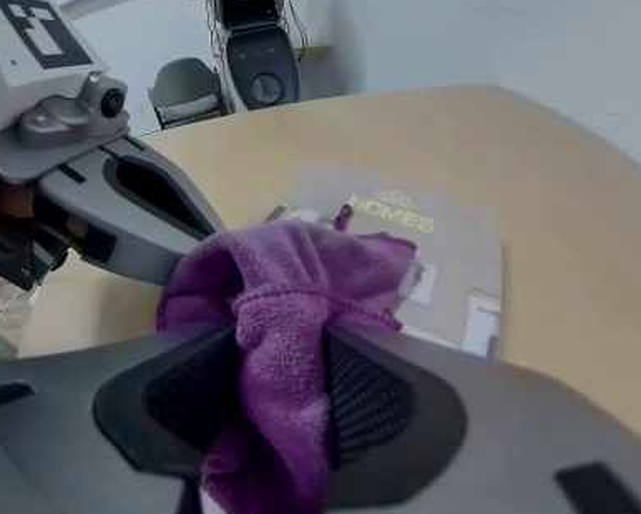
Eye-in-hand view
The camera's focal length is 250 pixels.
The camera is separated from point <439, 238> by 16.9 centimeters.
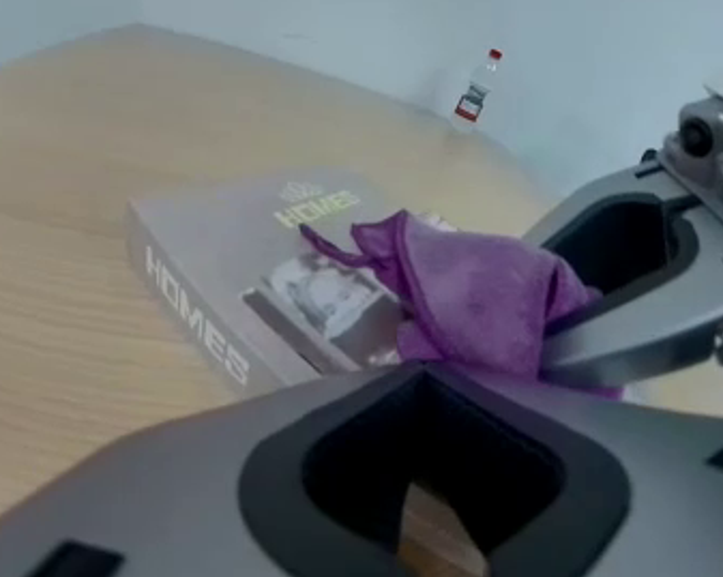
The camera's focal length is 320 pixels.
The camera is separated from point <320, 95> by 53.2 centimeters.
